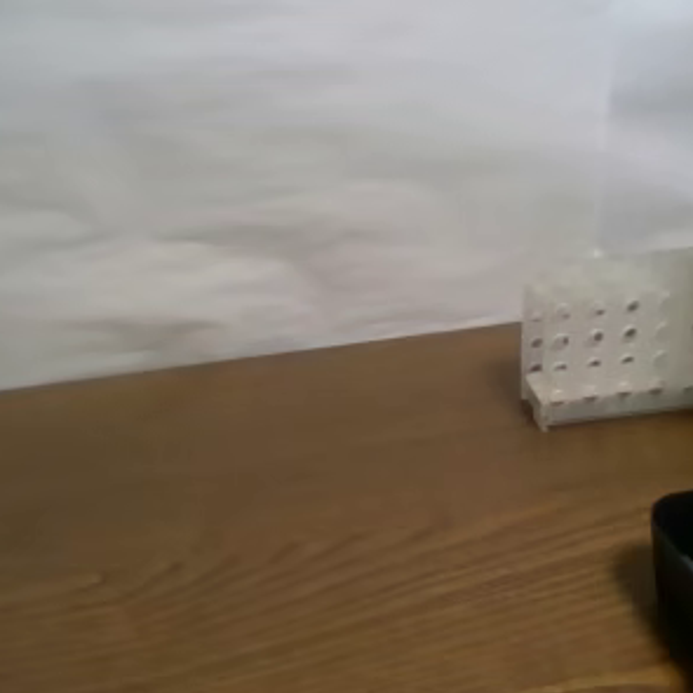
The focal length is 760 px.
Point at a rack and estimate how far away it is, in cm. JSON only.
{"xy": [677, 341], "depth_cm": 47.5}
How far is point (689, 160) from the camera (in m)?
0.615
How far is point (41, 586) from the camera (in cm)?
40.1
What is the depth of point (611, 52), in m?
0.567
